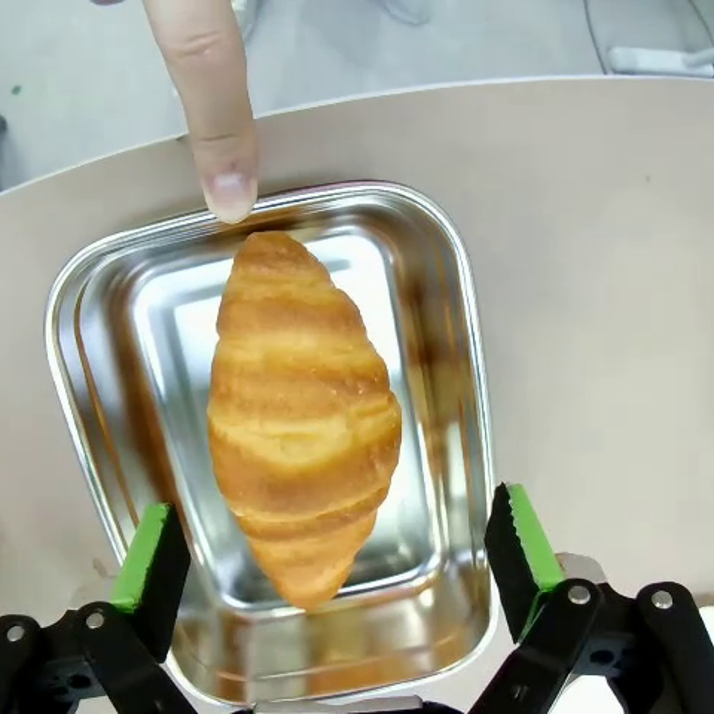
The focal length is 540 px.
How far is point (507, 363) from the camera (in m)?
0.203
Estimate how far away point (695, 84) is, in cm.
17.1
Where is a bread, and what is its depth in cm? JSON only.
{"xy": [302, 418], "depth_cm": 14.2}
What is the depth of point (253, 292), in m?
0.147
